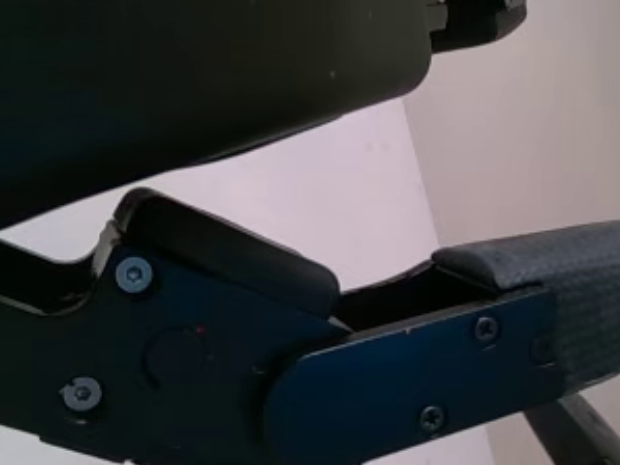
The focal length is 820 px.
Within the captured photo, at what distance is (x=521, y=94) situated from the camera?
58.0 cm

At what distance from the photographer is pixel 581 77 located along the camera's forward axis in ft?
1.84

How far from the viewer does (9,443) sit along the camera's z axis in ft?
0.72

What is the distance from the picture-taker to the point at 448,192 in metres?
0.61

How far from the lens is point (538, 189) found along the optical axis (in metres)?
0.59
